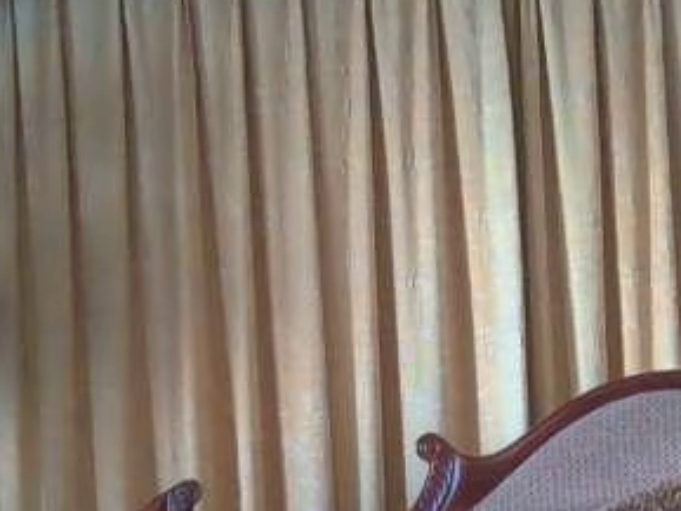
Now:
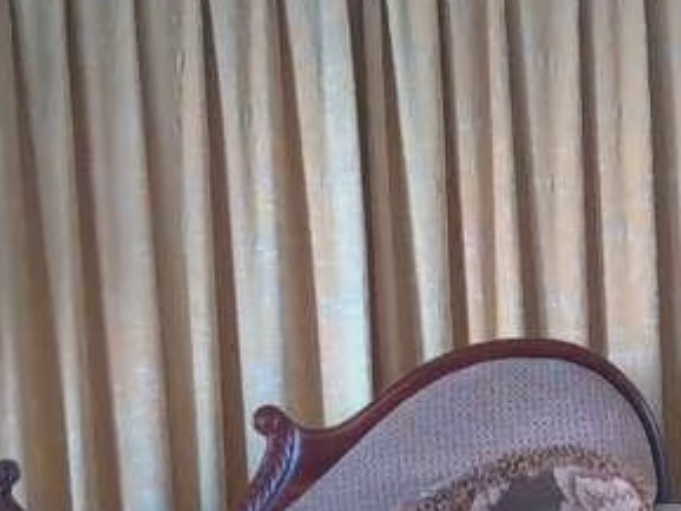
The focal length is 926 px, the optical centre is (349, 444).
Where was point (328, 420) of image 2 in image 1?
[485, 448]
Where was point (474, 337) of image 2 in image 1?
[630, 369]
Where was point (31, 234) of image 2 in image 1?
[210, 272]
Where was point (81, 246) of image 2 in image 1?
[255, 282]
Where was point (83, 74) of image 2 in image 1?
[259, 124]
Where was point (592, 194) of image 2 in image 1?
out of view
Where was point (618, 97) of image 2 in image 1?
out of view
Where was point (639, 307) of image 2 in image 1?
out of view
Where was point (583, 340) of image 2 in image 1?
out of view
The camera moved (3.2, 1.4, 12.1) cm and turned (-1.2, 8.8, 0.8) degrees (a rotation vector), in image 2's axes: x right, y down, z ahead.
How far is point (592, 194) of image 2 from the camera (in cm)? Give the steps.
In image 1: out of view, so can't triangulate
Depth ≈ 246.5 cm
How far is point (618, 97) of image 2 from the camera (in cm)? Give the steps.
In image 1: out of view, so can't triangulate
Depth ≈ 244.6 cm
